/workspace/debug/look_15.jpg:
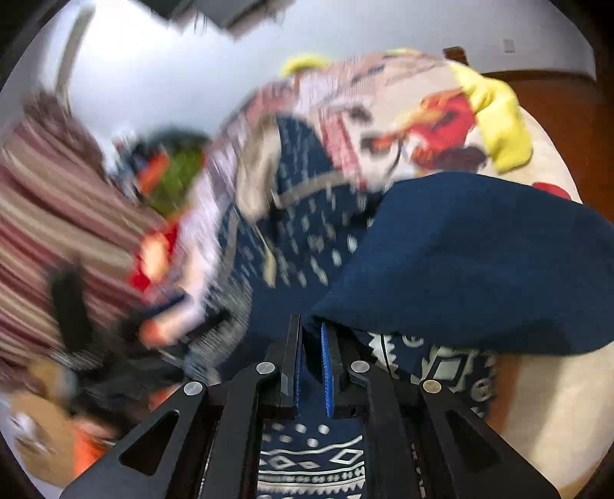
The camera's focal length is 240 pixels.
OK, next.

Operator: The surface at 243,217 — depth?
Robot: ~34.4 cm
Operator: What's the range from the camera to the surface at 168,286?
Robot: ~48.1 cm
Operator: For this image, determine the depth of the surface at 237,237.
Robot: ~34.8 cm
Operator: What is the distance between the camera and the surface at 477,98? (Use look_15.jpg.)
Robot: ~19.9 cm
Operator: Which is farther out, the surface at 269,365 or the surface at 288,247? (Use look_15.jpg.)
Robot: the surface at 288,247
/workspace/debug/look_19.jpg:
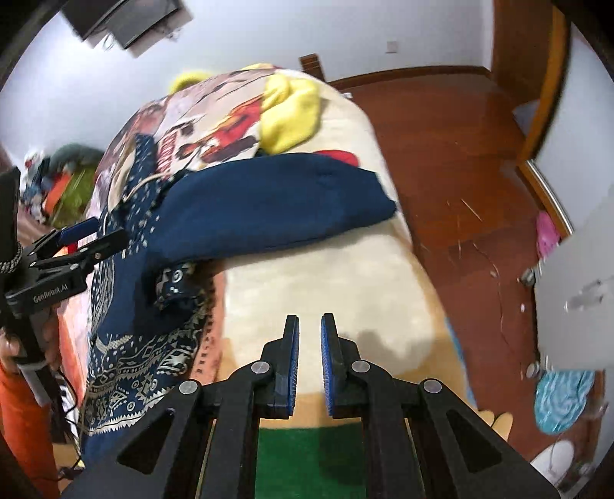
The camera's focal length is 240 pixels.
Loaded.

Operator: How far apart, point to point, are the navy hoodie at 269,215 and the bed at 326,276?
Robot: ~7.4 cm
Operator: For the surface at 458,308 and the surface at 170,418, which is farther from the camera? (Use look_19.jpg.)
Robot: the surface at 458,308
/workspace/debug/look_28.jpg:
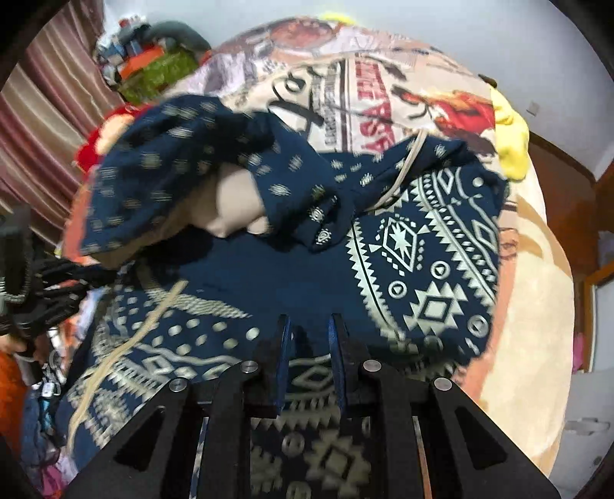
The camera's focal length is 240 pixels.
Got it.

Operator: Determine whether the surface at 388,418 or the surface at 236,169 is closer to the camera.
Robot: the surface at 388,418
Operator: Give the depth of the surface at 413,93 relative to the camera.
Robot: ~23.9 cm
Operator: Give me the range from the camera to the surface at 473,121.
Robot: ~22.2 cm
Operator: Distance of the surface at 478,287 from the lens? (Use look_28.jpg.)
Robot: ~11.1 cm
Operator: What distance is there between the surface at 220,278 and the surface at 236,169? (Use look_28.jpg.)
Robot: ~9.0 cm
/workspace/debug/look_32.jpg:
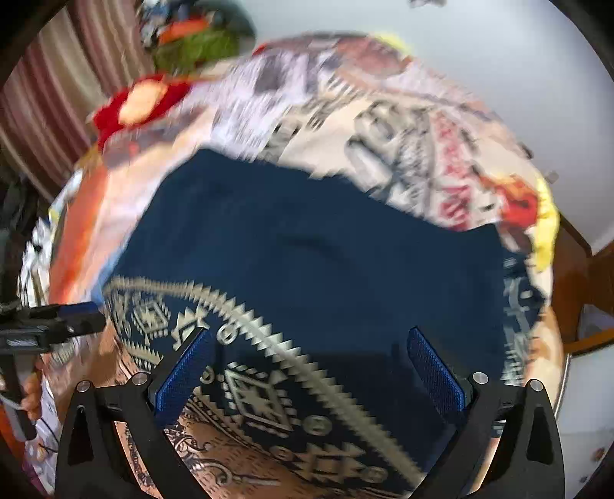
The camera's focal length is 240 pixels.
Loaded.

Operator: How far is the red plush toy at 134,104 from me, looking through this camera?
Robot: ~36.5 cm
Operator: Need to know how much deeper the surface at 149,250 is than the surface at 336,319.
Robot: ~4.9 cm
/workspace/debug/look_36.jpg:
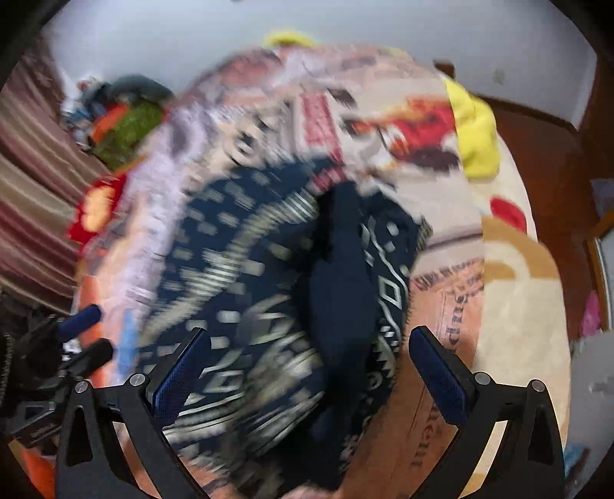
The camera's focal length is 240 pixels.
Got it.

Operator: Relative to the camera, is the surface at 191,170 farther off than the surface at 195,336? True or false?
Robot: true
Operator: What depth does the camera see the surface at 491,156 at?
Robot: ~23.9 cm
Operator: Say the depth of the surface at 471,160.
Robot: ~24.3 cm
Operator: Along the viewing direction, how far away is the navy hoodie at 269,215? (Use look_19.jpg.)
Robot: ~20.6 cm
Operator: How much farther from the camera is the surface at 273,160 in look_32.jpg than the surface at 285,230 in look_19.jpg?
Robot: 8.3 cm
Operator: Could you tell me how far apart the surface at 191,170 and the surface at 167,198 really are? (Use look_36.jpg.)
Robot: ~9.1 cm
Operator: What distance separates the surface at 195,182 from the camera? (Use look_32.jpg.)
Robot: ~23.2 cm
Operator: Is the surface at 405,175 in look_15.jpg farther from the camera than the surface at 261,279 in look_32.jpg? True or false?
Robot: true
